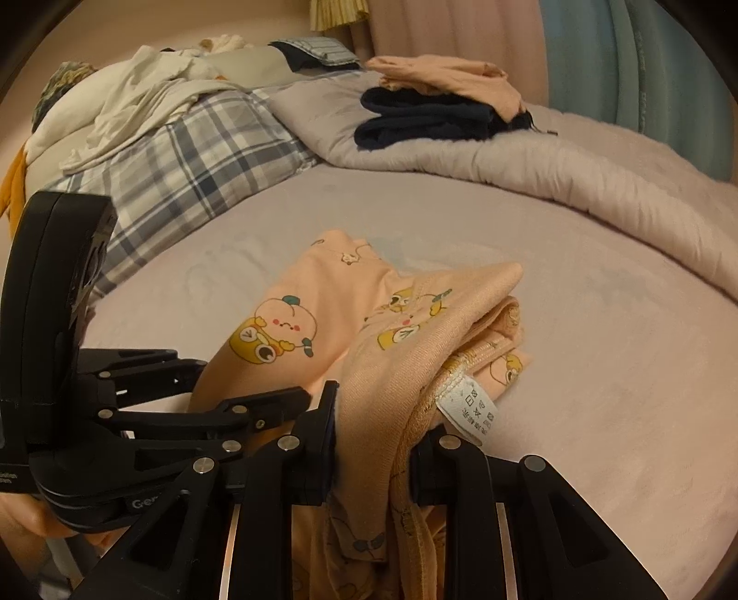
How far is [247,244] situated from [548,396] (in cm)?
36.2

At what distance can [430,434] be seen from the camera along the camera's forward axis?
0.281ft

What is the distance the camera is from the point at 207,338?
0.23 metres

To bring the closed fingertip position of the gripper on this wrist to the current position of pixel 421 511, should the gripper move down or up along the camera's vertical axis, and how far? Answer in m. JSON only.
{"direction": "down", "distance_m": 0.027}

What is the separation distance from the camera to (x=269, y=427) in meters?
0.12

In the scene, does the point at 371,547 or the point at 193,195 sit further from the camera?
the point at 193,195

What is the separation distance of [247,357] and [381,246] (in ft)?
0.60

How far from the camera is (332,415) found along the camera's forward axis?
0.309 feet

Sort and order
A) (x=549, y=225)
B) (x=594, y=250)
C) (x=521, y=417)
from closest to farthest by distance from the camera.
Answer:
(x=521, y=417) → (x=594, y=250) → (x=549, y=225)

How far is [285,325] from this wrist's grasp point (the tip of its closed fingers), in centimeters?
5.9

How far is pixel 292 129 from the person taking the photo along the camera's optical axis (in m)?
0.55

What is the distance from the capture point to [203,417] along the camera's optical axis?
0.09m

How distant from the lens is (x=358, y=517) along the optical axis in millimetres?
78

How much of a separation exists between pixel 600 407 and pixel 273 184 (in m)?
0.62

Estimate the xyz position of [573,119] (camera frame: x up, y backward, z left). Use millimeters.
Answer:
(567, -503, -588)

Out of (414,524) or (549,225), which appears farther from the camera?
(549,225)

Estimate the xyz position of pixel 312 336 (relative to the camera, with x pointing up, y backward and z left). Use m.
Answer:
(-0.010, -0.154, 0.030)

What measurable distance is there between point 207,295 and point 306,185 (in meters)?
0.29

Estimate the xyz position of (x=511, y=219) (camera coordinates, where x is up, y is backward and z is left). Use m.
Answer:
(0.112, -0.280, -0.163)

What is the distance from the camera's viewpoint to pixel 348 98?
550mm

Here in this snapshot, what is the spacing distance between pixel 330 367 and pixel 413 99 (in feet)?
1.61

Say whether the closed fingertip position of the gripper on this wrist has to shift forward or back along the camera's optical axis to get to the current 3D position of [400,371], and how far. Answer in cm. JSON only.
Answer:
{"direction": "back", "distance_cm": 3.8}

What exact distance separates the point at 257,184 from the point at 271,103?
252 millimetres

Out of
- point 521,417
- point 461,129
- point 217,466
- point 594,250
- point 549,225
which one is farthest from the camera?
point 461,129

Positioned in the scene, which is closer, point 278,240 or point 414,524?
point 414,524

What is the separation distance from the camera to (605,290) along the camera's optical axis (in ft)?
0.59

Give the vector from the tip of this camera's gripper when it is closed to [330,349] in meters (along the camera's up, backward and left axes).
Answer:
(0.019, -0.027, 0.022)
